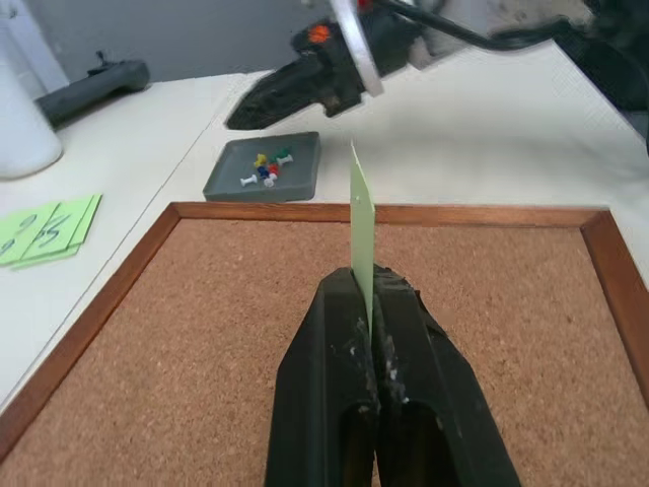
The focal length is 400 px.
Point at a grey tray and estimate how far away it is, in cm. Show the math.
Position in the image: (235, 164)
Opposite edges: (211, 173), (317, 165)
Size in pixels = √((317 - 211)² + (173 - 165)²) = 106 px
Physical size ≈ 9.3 cm
Depth = focal length × physical size / size in pixels = 400 × 9.3 / 106 = 35.1 cm
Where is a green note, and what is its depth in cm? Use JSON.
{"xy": [21, 227], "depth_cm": 34.8}
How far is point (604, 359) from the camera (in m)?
0.168
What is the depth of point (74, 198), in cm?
37.4
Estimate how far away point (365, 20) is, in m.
0.251
